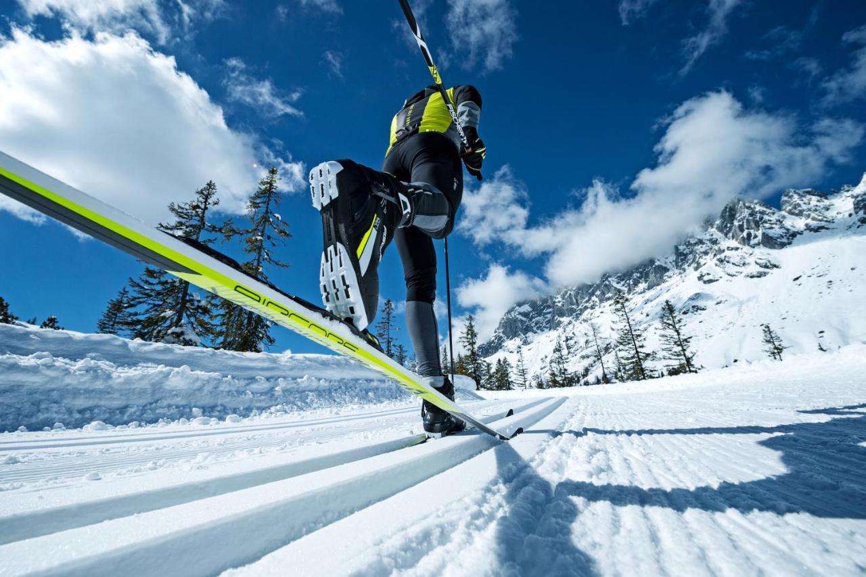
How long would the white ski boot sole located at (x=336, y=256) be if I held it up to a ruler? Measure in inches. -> The longest measurement of the white ski boot sole located at (x=336, y=256) is around 12.9 in.
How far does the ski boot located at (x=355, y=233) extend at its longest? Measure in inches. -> The object referred to as the ski boot located at (x=355, y=233) is roughly 12.2 in long.
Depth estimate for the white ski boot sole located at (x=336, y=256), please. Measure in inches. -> The camera sees the white ski boot sole located at (x=336, y=256) at a depth of 31.7 in.
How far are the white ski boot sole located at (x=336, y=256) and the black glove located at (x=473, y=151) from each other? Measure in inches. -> The distance separating the white ski boot sole located at (x=336, y=256) and the black glove located at (x=473, y=151) is roughly 29.3 in.
